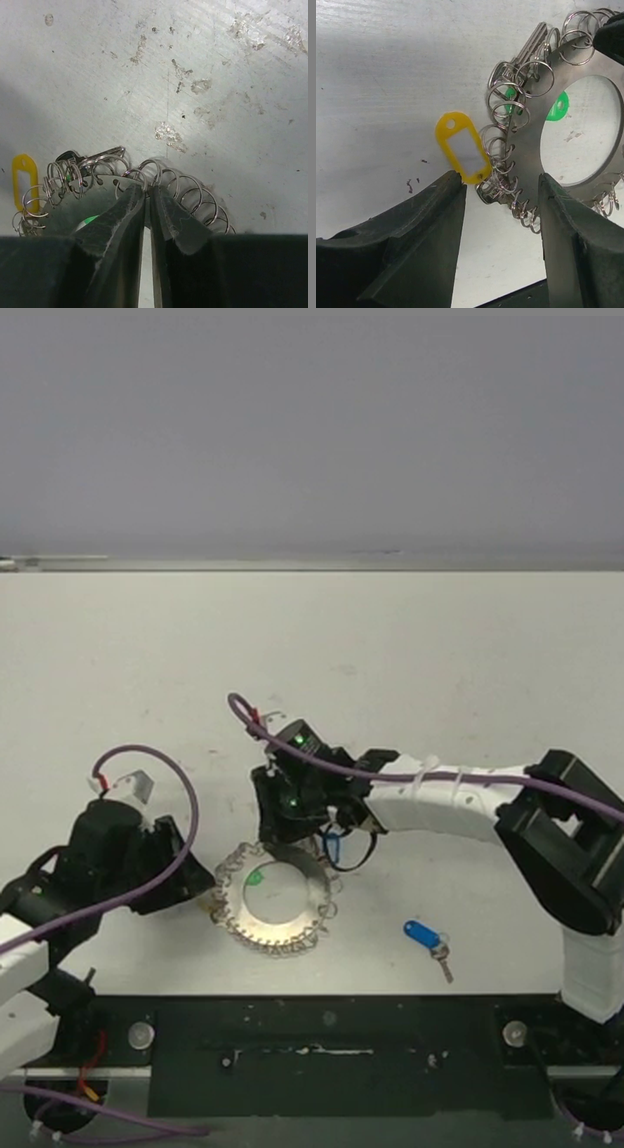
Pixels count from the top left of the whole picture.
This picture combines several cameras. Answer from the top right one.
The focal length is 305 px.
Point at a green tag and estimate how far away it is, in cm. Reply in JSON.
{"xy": [558, 107], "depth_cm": 21.0}
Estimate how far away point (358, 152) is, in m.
0.15
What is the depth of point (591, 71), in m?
0.21
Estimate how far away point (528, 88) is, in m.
0.19
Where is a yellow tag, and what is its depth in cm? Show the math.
Position in the image: (461, 147)
Endpoints: (446, 156), (480, 139)
Size in the image = √((480 − 446)² + (156 − 139)²) = 38 px
Real size ≈ 2.3 cm
Depth = focal length × real size ÷ size in the image = 305 × 2.3 ÷ 38 = 18.5 cm
